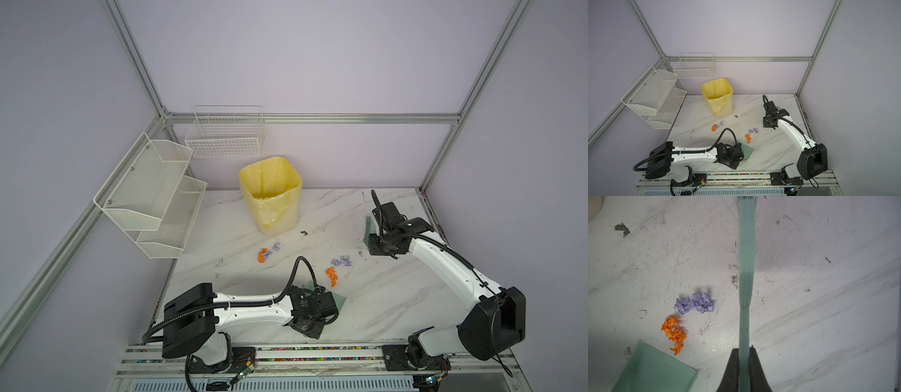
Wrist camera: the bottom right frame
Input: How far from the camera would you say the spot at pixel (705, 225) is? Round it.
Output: 9 in
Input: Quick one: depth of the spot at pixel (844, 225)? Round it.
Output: 9 in
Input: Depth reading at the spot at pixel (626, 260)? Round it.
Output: 9 in
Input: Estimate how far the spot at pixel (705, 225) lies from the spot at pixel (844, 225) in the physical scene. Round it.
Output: 11 in
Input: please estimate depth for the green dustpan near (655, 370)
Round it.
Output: 10 in
